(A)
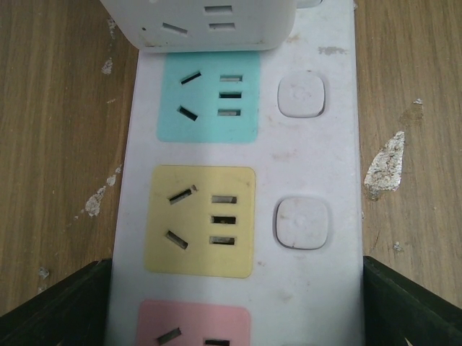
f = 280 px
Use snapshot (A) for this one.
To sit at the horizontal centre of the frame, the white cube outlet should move right.
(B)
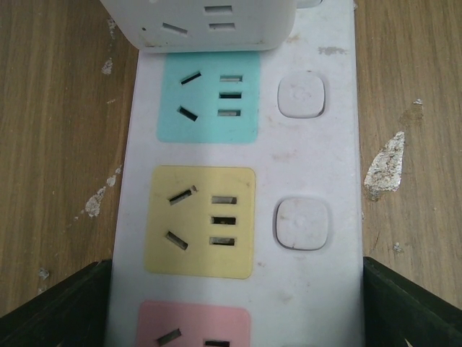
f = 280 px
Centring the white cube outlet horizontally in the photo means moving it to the right.
